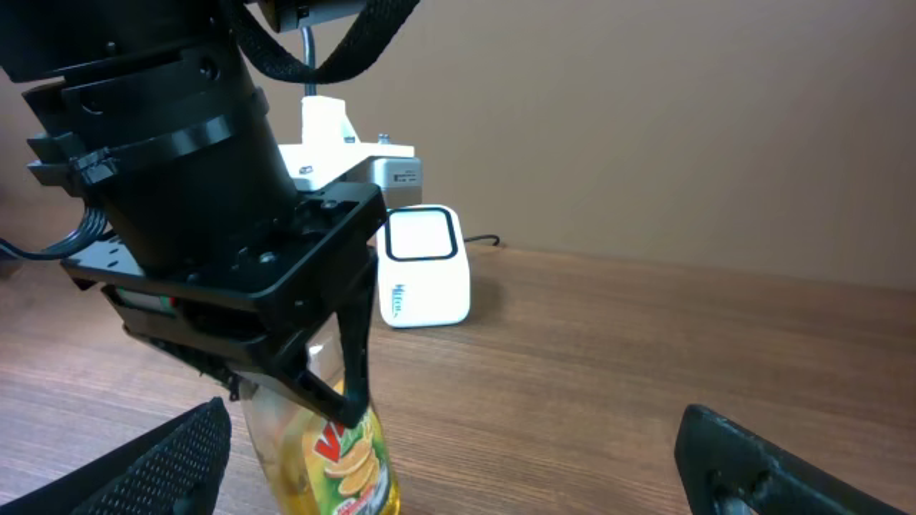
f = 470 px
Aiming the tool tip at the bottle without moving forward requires 5.8cm to the left and 10.2cm down.
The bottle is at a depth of 21.0cm.
